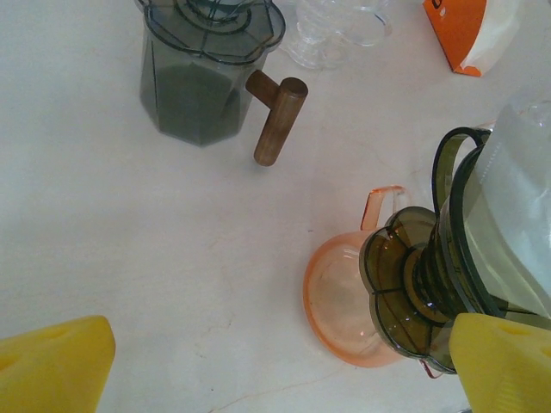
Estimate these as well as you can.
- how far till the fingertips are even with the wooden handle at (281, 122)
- 171 millimeters
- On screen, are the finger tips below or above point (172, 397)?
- above
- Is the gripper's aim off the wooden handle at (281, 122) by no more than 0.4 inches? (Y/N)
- N
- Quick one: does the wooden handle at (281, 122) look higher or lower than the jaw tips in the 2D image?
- higher
